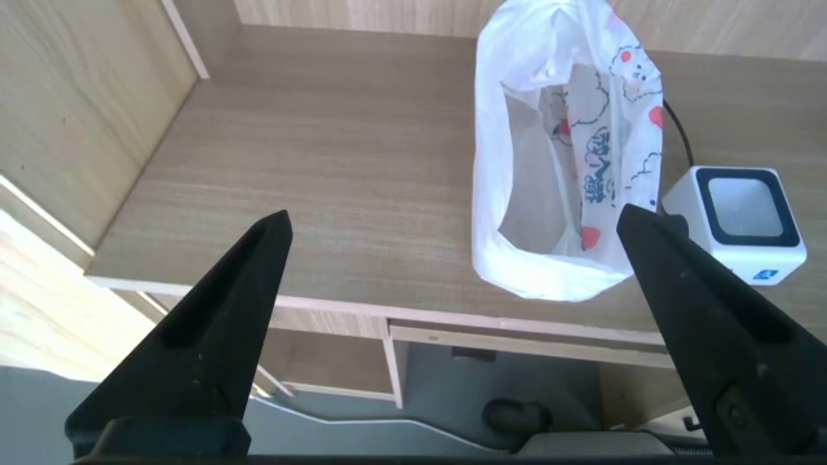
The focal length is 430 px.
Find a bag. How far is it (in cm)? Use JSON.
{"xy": [566, 85], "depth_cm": 54.9}
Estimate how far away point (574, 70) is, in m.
0.544
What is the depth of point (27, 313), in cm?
62.2
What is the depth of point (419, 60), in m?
0.638
